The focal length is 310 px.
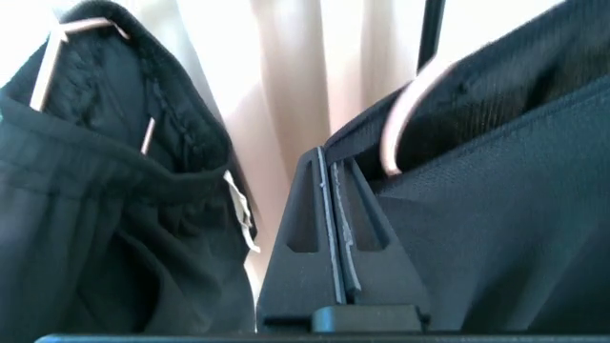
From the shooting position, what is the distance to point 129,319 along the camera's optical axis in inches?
8.21

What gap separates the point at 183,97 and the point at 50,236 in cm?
21.9

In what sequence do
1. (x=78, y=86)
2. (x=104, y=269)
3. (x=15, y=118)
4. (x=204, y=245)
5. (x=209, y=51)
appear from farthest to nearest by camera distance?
(x=209, y=51) > (x=204, y=245) > (x=78, y=86) > (x=104, y=269) > (x=15, y=118)

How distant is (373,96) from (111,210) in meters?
0.548

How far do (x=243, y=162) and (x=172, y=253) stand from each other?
15.93 inches

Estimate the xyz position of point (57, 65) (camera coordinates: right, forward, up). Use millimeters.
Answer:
(-179, 226, 78)

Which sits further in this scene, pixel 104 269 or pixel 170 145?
pixel 170 145

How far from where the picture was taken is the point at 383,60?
0.598m

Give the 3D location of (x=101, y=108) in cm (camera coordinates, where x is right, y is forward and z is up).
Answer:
(-18.2, 28.1, 5.7)

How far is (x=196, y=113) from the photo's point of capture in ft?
1.156

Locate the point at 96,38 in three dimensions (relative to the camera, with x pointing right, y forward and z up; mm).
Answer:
(-195, 294, 126)

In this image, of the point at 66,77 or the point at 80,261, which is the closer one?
the point at 80,261

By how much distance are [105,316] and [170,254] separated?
65mm

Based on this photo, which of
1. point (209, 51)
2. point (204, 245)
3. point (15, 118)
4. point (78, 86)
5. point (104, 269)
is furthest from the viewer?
point (209, 51)

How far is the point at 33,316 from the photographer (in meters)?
0.153

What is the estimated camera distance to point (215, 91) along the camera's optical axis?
1.770 feet

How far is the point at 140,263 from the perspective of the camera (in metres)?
0.224

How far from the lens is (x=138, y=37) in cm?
33.7

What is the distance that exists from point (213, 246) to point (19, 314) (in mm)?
201

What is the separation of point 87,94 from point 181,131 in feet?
0.359

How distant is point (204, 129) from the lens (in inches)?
13.96

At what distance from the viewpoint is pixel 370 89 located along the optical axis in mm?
629

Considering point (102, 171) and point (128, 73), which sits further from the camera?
point (128, 73)
